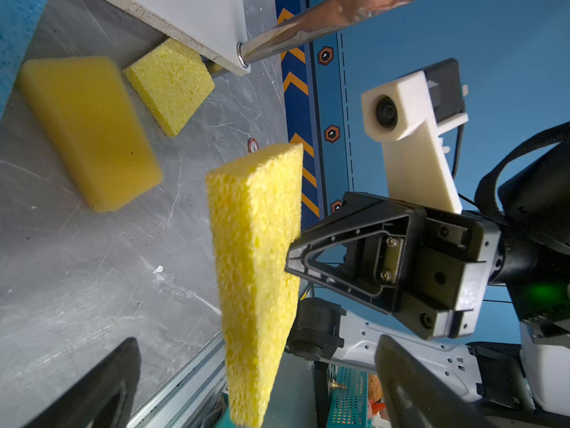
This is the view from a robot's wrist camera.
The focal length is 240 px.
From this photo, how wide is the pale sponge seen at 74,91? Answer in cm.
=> Somewhere near 7.3 centimeters.
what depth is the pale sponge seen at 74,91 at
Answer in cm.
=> Around 18.8 centimeters.
